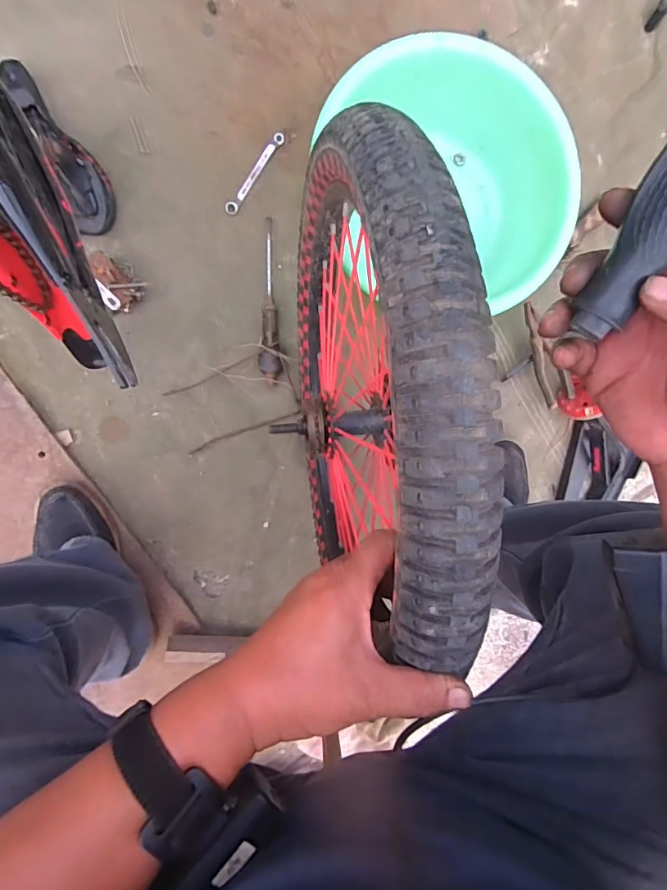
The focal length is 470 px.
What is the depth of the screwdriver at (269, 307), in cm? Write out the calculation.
Edges: (266, 219), (277, 381)
Actual size across the line of sight ≈ 23.7 cm
Size in the image = √((277 − 266)² + (381 − 219)²) = 162 px
Distance from the camera = focal length × actual size / size in the image = 470 × 23.7 / 162 = 68.8 cm
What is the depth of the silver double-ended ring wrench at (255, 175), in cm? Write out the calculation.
Edges: (283, 132), (227, 214)
Actual size across the line of sight ≈ 14.4 cm
Size in the image = √((283 − 227)² + (214 − 132)²) = 99 px
Distance from the camera = focal length × actual size / size in the image = 470 × 14.4 / 99 = 68.4 cm
